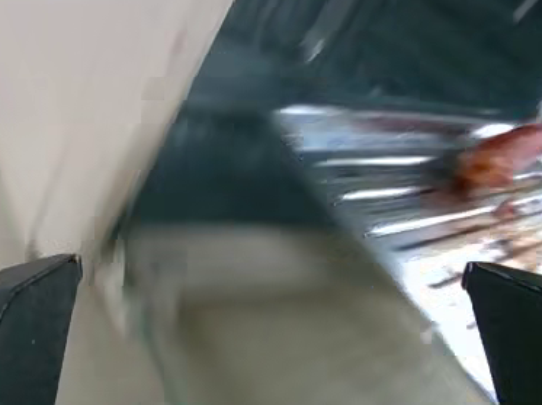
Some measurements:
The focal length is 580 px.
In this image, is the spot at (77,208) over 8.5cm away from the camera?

yes

